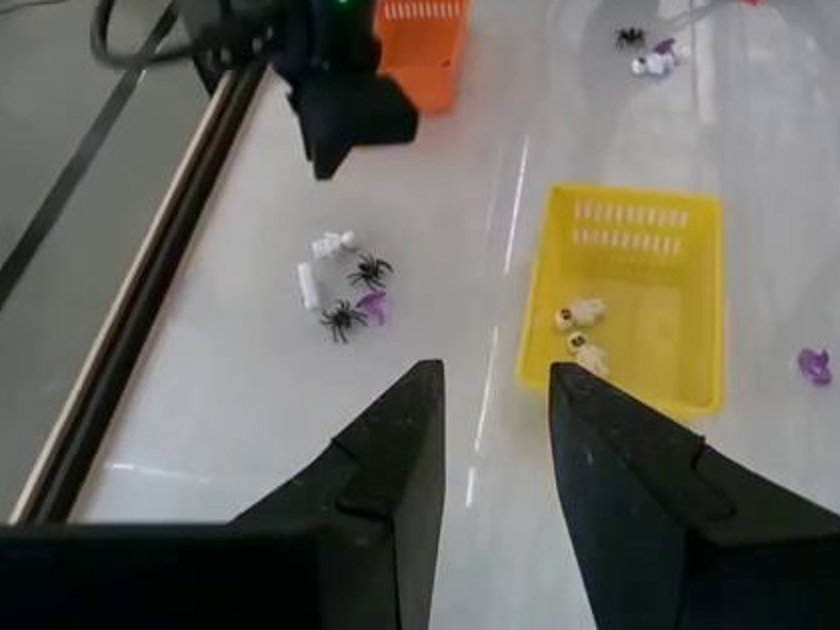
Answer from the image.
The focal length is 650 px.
Question: From which side of the photo should a sideways-moving cover start so that the small black spider at column 375, row 269 stays visible longer than the small purple trinket at column 815, row 361, right or left?
Answer: right

Question: If the small black spider at column 375, row 269 were nudged slightly to the left in the image, would the gap between it and the small purple trinket at column 815, row 361 in the photo shrink?
Answer: no

